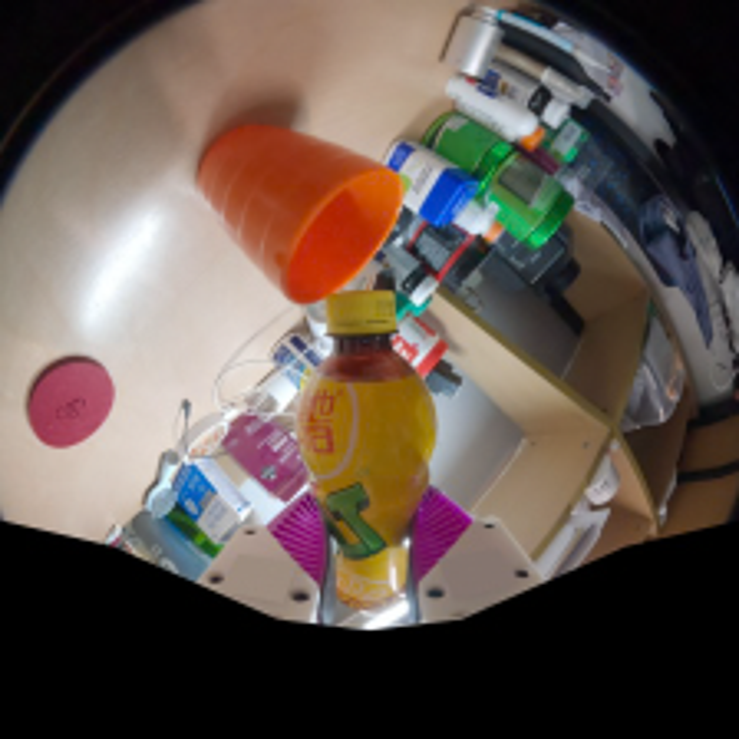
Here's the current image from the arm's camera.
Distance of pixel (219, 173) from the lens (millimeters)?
102 mm
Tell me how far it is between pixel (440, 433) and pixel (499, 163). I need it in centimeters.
55.8 cm
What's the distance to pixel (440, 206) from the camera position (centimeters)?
24.1 cm
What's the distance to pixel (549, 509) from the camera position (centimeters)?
31.6 cm
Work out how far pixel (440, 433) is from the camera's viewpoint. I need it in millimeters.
641 mm
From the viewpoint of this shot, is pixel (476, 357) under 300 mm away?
nope
